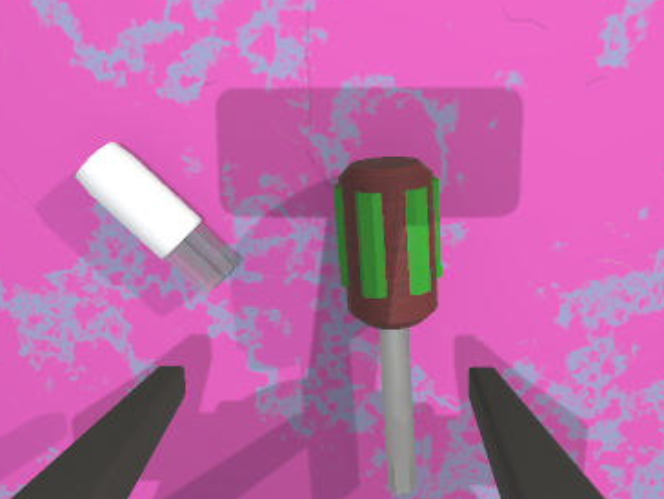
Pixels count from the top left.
**Question:** Range to the screwdriver seen at x=392, y=279?
**Answer:** 13.8 centimeters

**Question:** camera to the surface at x=568, y=186 distance pls
**Answer:** 15.2 centimeters

**Question:** Estimate how far from the lens the plug seen at x=157, y=215 is.
**Answer:** 15.0 centimeters

**Question:** Please determine how far apart the plug seen at x=157, y=215 and the surface at x=271, y=492 are.
**Answer:** 9.6 centimeters

**Question:** Determine whether the surface at x=322, y=19 is located at a distance greater than 6 centimeters from the camera.
**Answer:** yep

**Question:** Distance of the screwdriver seen at x=392, y=279 relative to the surface at x=568, y=186?
**Answer:** 5.7 centimeters

